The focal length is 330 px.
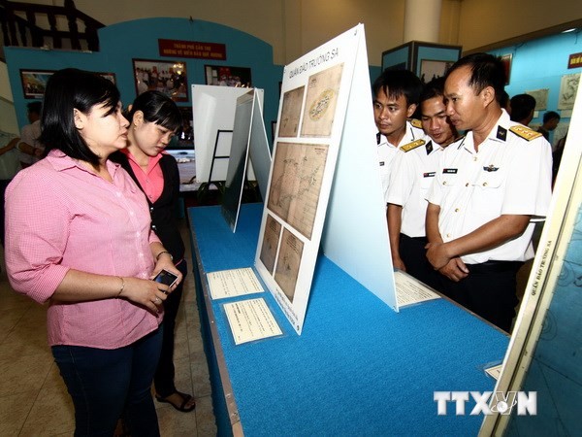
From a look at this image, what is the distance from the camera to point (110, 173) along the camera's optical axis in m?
1.04

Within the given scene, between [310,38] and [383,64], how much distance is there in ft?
10.4

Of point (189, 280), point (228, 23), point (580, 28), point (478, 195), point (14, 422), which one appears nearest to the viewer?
point (478, 195)

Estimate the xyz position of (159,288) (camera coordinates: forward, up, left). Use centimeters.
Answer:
(102, -22, 41)

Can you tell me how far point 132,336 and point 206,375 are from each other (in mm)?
1299

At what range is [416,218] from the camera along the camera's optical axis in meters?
1.79

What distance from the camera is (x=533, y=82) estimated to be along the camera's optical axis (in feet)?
19.1

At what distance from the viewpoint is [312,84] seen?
1122 mm

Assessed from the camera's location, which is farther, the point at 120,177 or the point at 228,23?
the point at 228,23

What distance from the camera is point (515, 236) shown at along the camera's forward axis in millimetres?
1270

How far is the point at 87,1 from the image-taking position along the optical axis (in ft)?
19.1

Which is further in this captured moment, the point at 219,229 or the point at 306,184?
the point at 219,229

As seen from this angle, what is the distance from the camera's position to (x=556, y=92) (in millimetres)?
5395

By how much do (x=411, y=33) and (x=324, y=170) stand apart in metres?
5.41

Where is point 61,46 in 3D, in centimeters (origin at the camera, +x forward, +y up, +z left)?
(554, 292, 388)

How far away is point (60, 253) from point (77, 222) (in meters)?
0.09

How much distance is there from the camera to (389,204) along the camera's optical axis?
177 centimetres

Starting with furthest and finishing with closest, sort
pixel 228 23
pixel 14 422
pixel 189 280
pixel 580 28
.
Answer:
pixel 228 23 > pixel 580 28 > pixel 189 280 > pixel 14 422

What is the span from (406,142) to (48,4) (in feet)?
23.0

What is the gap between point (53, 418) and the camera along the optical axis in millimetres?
1822

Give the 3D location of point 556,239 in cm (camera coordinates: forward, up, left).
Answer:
(41, -3, -33)

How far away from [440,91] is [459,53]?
3.25 meters
